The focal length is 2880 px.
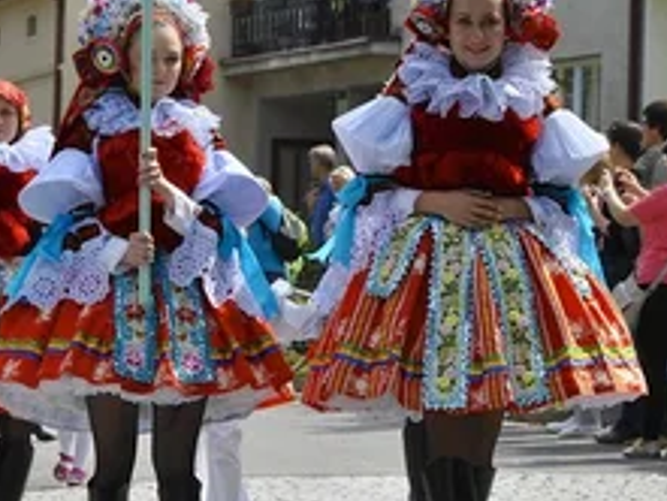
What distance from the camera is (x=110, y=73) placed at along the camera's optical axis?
9404 mm

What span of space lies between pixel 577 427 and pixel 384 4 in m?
22.9

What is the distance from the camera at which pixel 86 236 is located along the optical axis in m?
9.14

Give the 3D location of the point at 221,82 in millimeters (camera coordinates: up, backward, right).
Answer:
(2615, -44908, -1741)

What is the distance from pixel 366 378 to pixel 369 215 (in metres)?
0.55

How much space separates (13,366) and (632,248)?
32.6 feet

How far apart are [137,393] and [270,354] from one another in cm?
46

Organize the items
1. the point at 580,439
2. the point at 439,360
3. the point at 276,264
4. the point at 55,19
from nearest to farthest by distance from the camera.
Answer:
the point at 439,360, the point at 276,264, the point at 580,439, the point at 55,19

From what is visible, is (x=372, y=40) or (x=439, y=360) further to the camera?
(x=372, y=40)

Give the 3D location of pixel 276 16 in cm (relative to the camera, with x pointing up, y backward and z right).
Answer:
(352, -4326, -86)

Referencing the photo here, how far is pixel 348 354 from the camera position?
9.02 meters

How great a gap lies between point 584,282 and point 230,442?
2.77 m

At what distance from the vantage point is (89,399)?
914 centimetres

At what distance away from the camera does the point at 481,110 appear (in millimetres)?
9007

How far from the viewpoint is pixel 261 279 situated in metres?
9.25

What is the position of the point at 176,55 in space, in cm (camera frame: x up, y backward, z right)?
(63, -937, -51)

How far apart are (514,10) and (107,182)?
55.7 inches

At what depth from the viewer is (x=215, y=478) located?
37.5 ft

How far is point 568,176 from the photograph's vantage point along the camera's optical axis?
8.99 metres

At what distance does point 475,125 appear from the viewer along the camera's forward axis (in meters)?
8.99

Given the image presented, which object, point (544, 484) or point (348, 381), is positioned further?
point (544, 484)

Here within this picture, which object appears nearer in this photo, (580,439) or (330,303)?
(330,303)

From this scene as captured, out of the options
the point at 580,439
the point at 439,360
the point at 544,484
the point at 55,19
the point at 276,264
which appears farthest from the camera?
the point at 55,19
